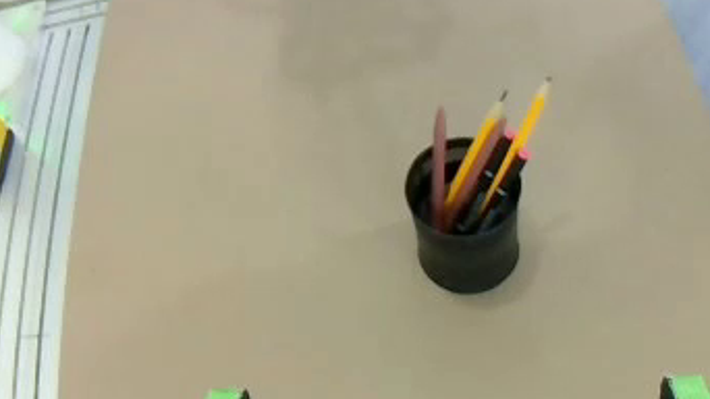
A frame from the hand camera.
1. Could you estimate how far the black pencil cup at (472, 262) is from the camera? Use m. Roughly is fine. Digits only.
0.55
